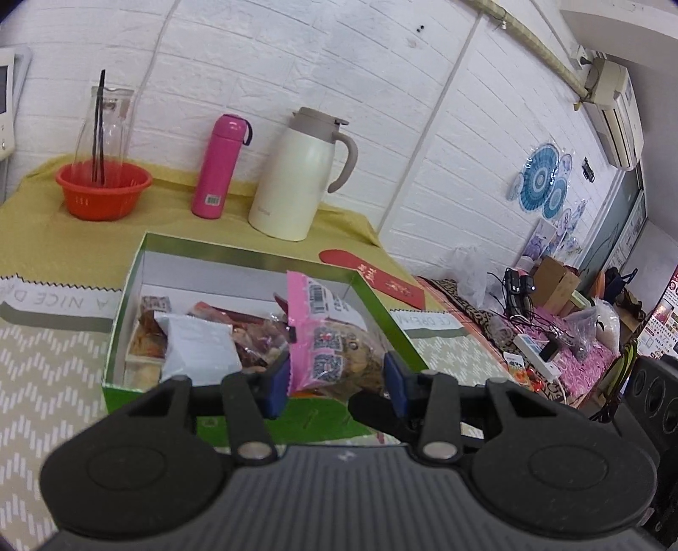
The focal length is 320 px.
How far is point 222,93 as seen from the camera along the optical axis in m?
0.496

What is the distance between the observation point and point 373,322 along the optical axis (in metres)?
0.383

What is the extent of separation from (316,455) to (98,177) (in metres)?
0.548

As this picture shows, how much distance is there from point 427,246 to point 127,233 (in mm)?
854

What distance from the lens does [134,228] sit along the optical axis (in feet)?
1.326

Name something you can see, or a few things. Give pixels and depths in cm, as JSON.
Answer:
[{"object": "green box", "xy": [127, 292], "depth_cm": 21.8}]

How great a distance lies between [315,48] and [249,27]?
146 millimetres

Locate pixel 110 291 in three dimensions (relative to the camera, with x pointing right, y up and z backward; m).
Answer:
(-0.269, -0.011, -0.280)

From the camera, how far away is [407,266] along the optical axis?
3.326 feet

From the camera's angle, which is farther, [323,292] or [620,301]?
[620,301]

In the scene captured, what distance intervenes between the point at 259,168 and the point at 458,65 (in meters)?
0.587

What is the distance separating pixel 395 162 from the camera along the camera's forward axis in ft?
2.527

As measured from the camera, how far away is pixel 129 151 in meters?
0.465

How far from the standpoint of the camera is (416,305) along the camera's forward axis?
0.580 meters

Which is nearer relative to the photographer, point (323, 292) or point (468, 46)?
point (323, 292)

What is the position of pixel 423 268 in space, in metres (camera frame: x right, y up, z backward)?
(0.253, 0.046, -1.058)

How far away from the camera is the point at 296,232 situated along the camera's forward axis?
2.042 feet

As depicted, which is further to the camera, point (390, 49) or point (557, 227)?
point (557, 227)
